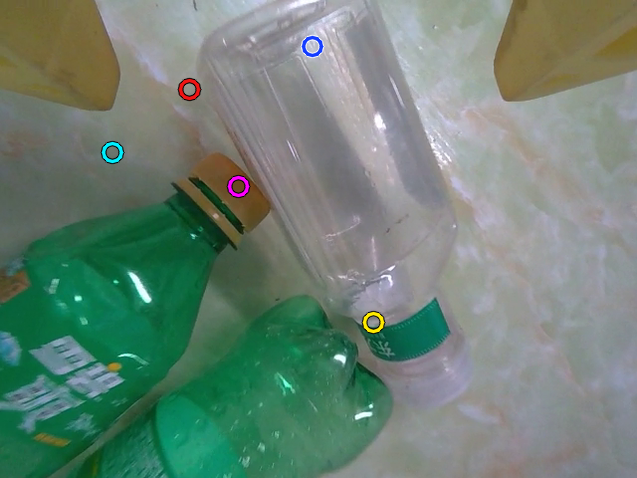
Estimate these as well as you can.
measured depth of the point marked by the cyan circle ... 6 inches.
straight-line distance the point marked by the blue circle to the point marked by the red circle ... 3 inches.
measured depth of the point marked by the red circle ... 6 inches.
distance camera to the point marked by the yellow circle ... 6 inches.
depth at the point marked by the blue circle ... 4 inches.
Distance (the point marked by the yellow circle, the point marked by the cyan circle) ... 5 inches.
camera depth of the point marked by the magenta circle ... 5 inches.
